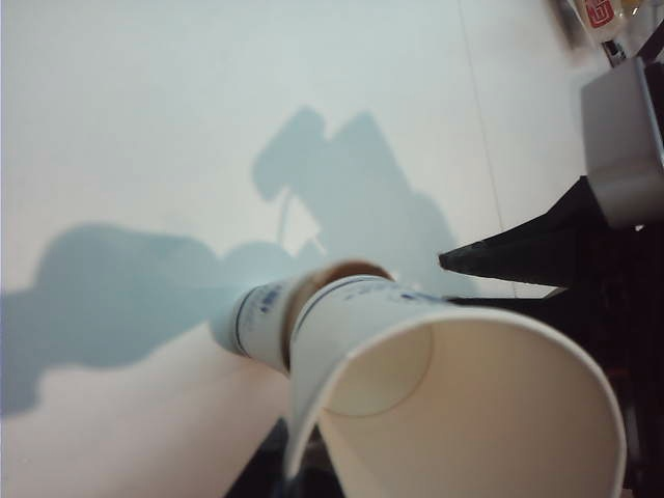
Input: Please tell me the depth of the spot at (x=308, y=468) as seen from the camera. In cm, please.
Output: 8.1 cm.
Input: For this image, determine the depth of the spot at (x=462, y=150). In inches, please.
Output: 19.3 in.
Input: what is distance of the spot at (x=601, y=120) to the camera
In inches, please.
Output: 6.3 in.
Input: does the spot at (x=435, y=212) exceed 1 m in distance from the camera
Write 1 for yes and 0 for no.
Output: 0
